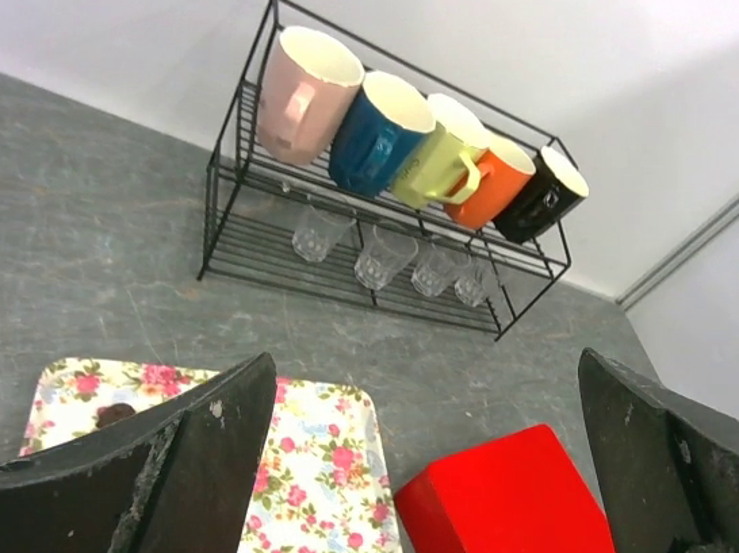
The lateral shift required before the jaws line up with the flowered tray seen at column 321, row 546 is 3.7 inches to the left.
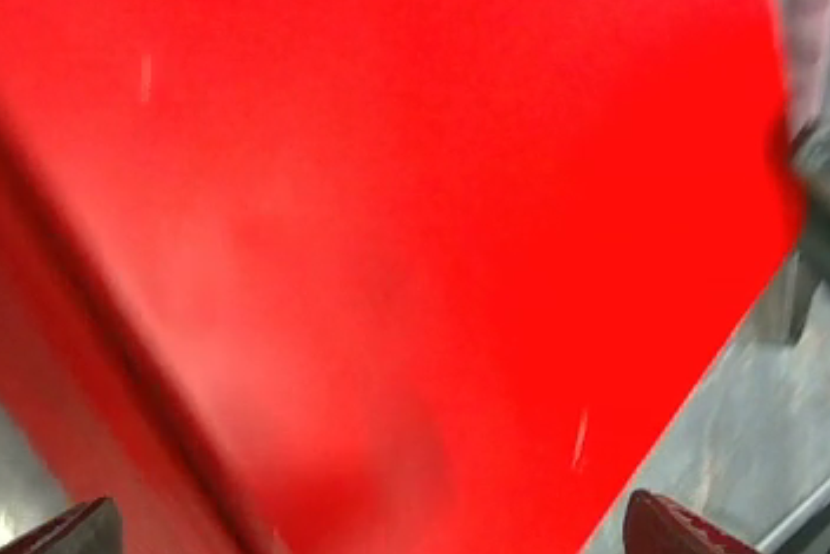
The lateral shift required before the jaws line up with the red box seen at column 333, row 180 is 0.2 inches to the left.
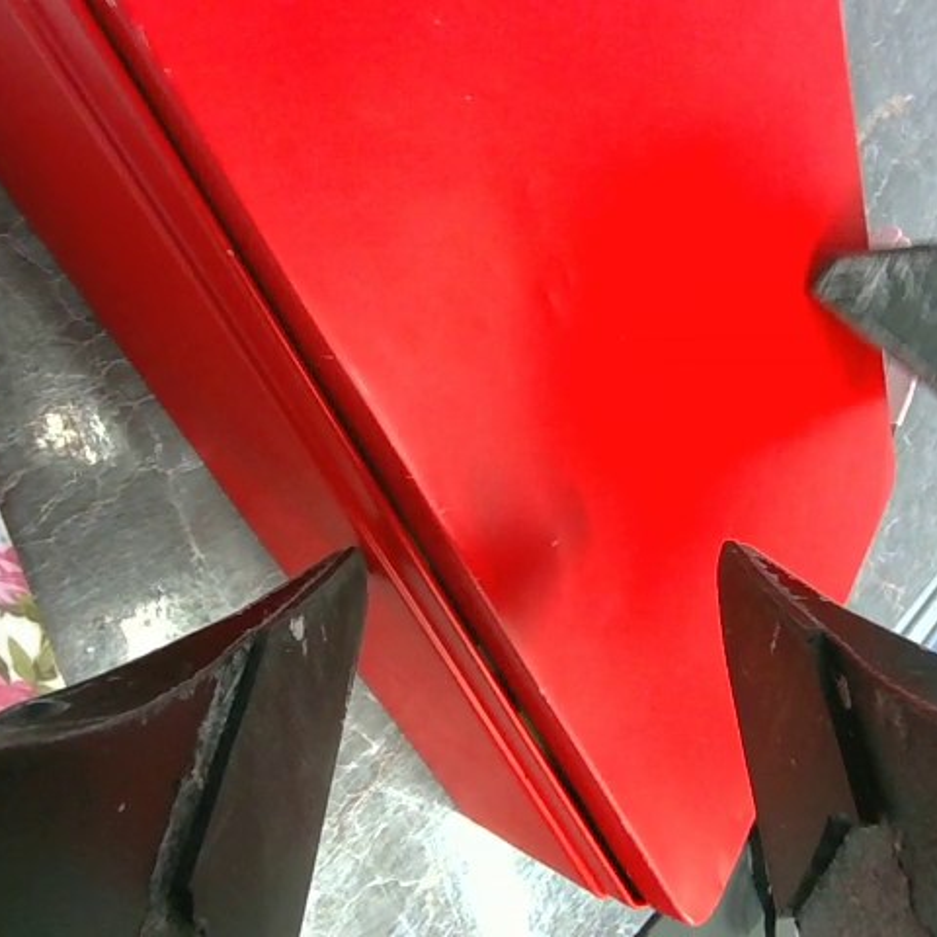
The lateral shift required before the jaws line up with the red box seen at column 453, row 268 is 0.6 inches to the left.
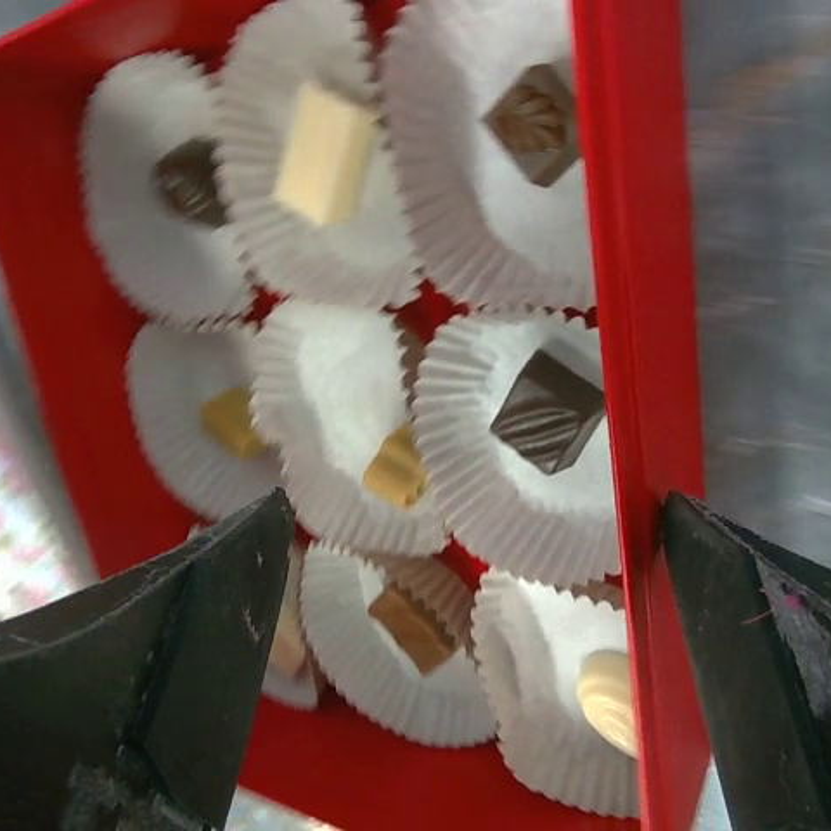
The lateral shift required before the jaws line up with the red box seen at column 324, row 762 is 2.3 inches to the left.
